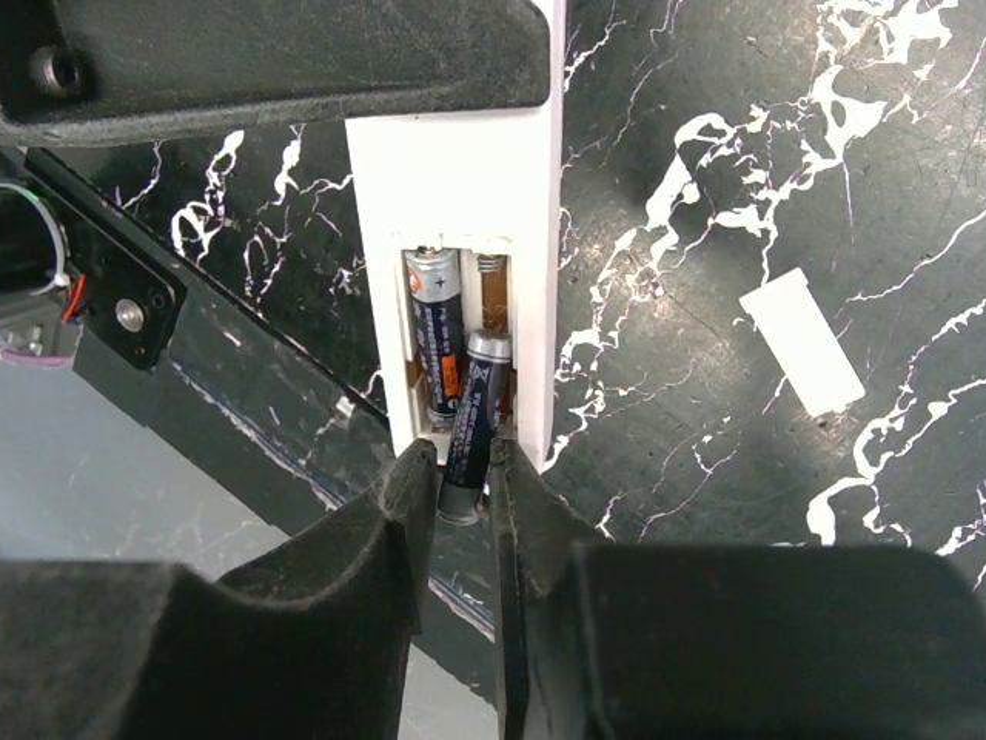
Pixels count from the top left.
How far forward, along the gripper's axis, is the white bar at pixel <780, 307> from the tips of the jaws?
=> about 4.6 inches
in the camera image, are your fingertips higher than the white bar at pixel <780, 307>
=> no
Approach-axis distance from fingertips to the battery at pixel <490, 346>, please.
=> about 0.3 inches
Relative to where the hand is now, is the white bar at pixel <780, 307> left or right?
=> right
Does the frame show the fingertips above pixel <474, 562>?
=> yes
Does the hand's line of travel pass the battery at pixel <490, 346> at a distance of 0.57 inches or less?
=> no
